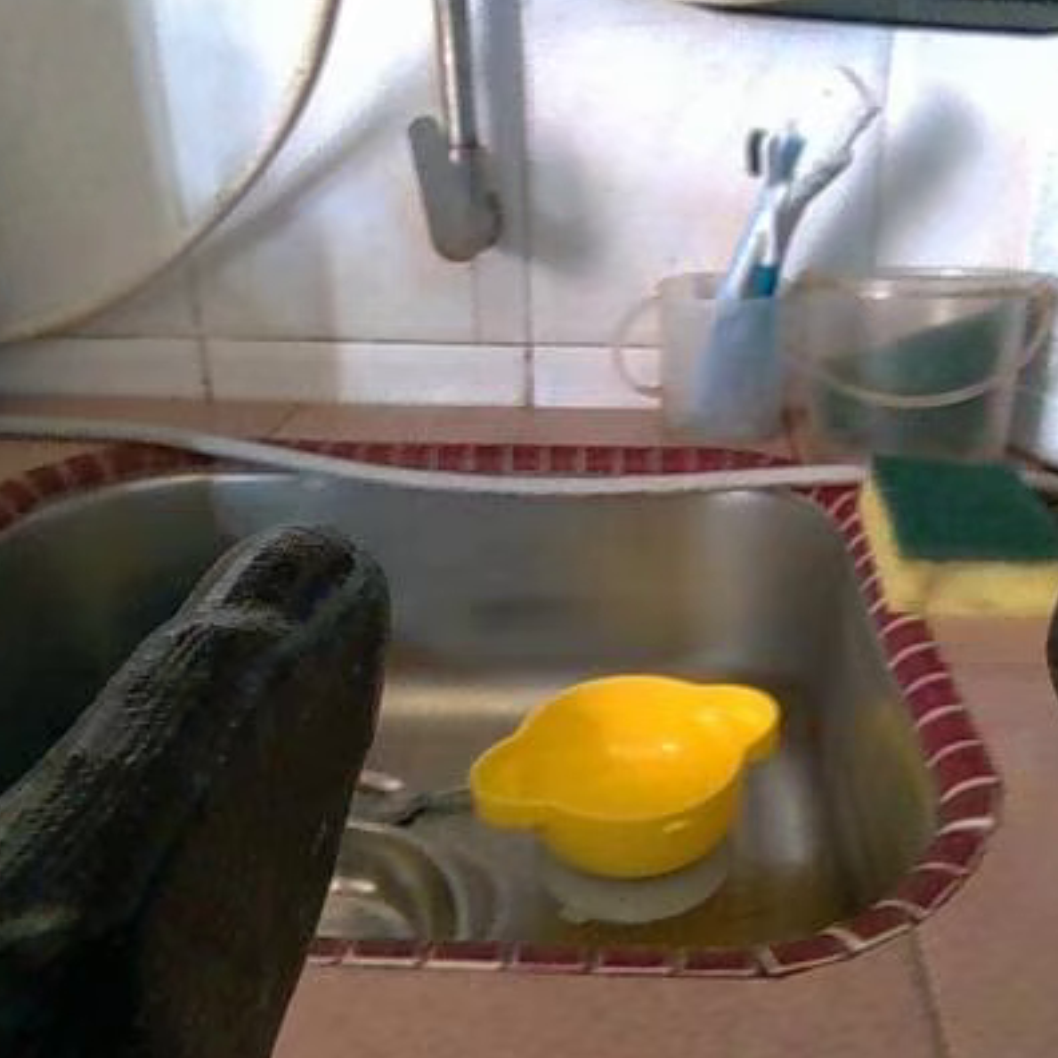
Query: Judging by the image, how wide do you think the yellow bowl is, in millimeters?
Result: 117
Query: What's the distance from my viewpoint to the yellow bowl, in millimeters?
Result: 503
